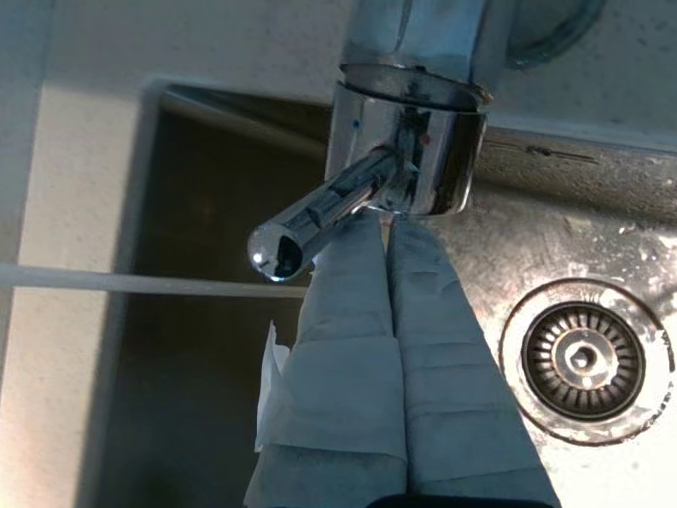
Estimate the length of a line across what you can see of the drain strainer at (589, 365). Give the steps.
Actual span ~ 11.7 cm
Edges: (550, 283), (625, 438)
Span in the image = sqrt((625 - 550)**2 + (438 - 283)**2) = 172 px
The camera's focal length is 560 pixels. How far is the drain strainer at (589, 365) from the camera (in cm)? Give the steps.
Distance = focal length * actual span / span in the image = 560 * 11.7 / 172 = 38.1 cm
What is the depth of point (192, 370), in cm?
44.6
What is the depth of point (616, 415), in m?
0.38
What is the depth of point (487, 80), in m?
0.15
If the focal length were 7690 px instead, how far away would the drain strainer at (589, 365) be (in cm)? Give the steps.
Distance = focal length * actual span / span in the image = 7690 * 11.7 / 172 = 523.1 cm
